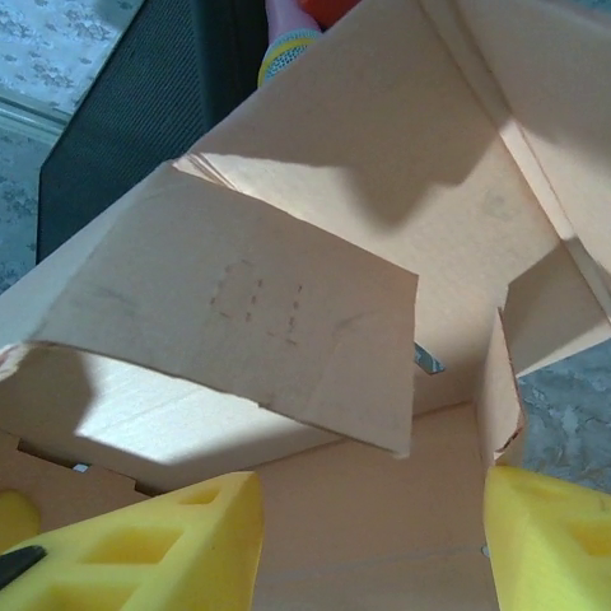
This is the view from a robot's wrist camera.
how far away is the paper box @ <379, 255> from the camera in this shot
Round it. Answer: 4 in
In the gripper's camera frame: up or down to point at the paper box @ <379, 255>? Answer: up
